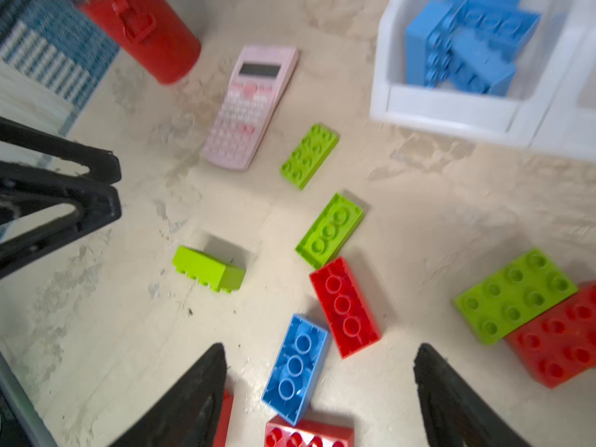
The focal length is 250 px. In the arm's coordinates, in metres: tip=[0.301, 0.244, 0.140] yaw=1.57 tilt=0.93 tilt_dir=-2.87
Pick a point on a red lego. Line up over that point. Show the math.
Red lego: at (594, 325)
Going straight down, the gripper lands at: (364, 351)
Offset right in the image: about 0.136 m
Offset up in the image: about 0.015 m
Image right, in the arm's axes = (cos(yaw), sin(yaw)) = (cos(1.57), sin(1.57)) = (0.001, 1.000)
Image up, in the arm's axes = (-sin(yaw), cos(yaw)) = (-1.000, 0.001)
Move = offset right * image right + offset up * image up = 0.136 * (0.001, 1.000) + 0.015 * (-1.000, 0.001) = (-0.015, 0.136) m
New position = tip + move = (0.301, 0.244) + (-0.015, 0.136) = (0.286, 0.380) m
Distance to move = sqrt((-0.015)^2 + 0.136^2) = 0.137 m
Already lined up (within 0.02 m)? 0.137 >= 0.02, so no
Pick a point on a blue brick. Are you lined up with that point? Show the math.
Blue brick: at (306, 343)
Going straight down, the gripper lands at: (364, 351)
Offset right in the image: about -0.047 m
Offset up in the image: about 0.005 m
Image right, in the arm's axes = (cos(yaw), sin(yaw)) = (cos(1.57), sin(1.57)) = (0.001, 1.000)
Image up, in the arm's axes = (-sin(yaw), cos(yaw)) = (-1.000, 0.001)
Move = offset right * image right + offset up * image up = -0.047 * (0.001, 1.000) + 0.005 * (-1.000, 0.001) = (-0.005, -0.047) m
New position = tip + move = (0.301, 0.244) + (-0.005, -0.047) = (0.296, 0.197) m
Distance to move = sqrt((-0.005)^2 + (-0.047)^2) = 0.047 m
Lined up (within 0.02 m)? 0.047 >= 0.02, so no
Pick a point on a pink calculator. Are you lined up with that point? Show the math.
Pink calculator: at (262, 73)
Going straight down, the gripper lands at: (364, 351)
Offset right in the image: about -0.102 m
Offset up in the image: about 0.285 m
Image right, in the arm's axes = (cos(yaw), sin(yaw)) = (cos(1.57), sin(1.57)) = (0.001, 1.000)
Image up, in the arm's axes = (-sin(yaw), cos(yaw)) = (-1.000, 0.001)
Move = offset right * image right + offset up * image up = -0.102 * (0.001, 1.000) + 0.285 * (-1.000, 0.001) = (-0.285, -0.102) m
New position = tip + move = (0.301, 0.244) + (-0.285, -0.102) = (0.016, 0.142) m
Distance to move = sqrt((-0.285)^2 + (-0.102)^2) = 0.303 m
Lined up (within 0.02 m)? 0.303 >= 0.02, so no
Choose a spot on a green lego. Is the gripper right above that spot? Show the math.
Green lego: at (530, 286)
Going straight down, the gripper lands at: (364, 351)
Offset right in the image: about 0.109 m
Offset up in the image: about 0.036 m
Image right, in the arm's axes = (cos(yaw), sin(yaw)) = (cos(1.57), sin(1.57)) = (0.001, 1.000)
Image up, in the arm's axes = (-sin(yaw), cos(yaw)) = (-1.000, 0.001)
Move = offset right * image right + offset up * image up = 0.109 * (0.001, 1.000) + 0.036 * (-1.000, 0.001) = (-0.036, 0.109) m
New position = tip + move = (0.301, 0.244) + (-0.036, 0.109) = (0.265, 0.353) m
Distance to move = sqrt((-0.036)^2 + 0.109^2) = 0.115 m
Lined up (within 0.02 m)? 0.115 >= 0.02, so no
